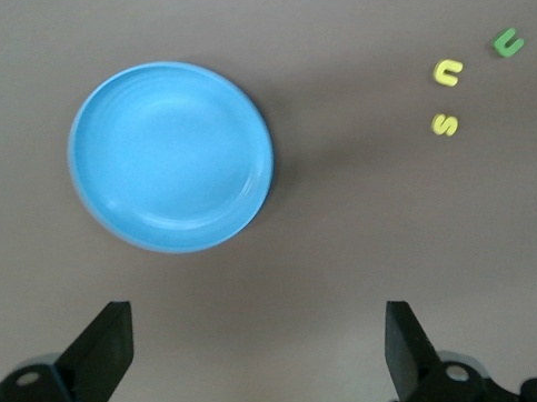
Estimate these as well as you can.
**Question:** How far is the blue plate near column 170, row 153 displaced vertically from the end effector's aim, in the end effector frame?
A) up 3.2 centimetres B) down 3.2 centimetres
**Answer:** A)

**Question:** how far left-right is the blue plate near column 170, row 153 relative to the hand
A) left 10.9 centimetres B) right 10.9 centimetres
**Answer:** A)

**Question:** Is the blue plate near column 170, row 153 still farther away than 13 centimetres along the line the tool tip is pointing?
A) No B) Yes
**Answer:** B)

